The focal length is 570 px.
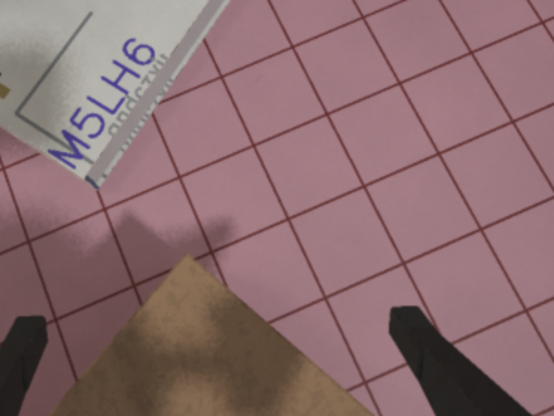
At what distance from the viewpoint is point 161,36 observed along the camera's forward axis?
22.9cm

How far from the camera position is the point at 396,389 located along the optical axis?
0.239 metres

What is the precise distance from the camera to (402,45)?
26.4cm

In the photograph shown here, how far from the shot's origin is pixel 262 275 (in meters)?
0.241

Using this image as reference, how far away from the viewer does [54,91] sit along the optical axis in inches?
8.72

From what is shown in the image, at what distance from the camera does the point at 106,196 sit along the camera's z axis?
0.792ft

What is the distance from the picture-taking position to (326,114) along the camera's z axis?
0.256m

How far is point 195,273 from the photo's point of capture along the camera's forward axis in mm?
166

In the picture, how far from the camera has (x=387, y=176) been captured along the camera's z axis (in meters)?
0.253
